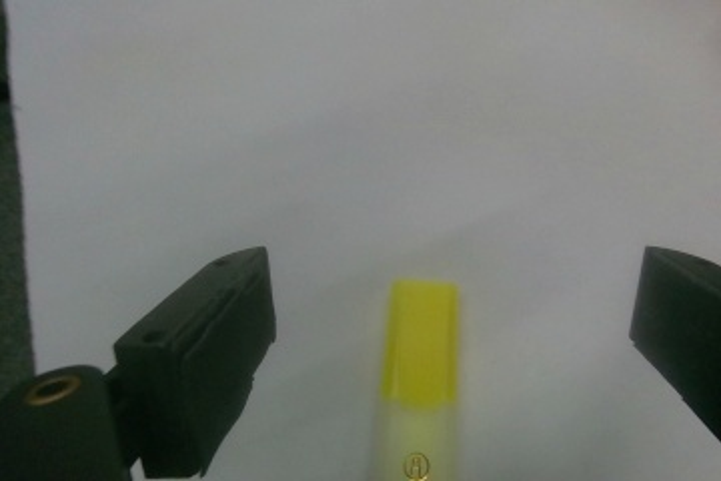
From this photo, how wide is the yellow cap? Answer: 1.0 inches.
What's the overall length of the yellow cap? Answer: 1.7 inches.
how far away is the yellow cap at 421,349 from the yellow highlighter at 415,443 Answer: 1.2 inches.
